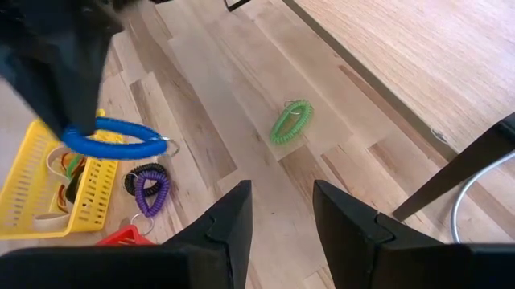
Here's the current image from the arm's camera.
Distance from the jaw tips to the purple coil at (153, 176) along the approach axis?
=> approx. 7.2 inches
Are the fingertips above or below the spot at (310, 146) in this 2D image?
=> below
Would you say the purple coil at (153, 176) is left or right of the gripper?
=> left
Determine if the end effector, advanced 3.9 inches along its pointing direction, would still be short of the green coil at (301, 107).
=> yes
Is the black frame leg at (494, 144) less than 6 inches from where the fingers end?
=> yes
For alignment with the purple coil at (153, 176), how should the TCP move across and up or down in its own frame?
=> left by 5.6 inches, down by 3.5 inches
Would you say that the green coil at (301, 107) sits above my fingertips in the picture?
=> yes
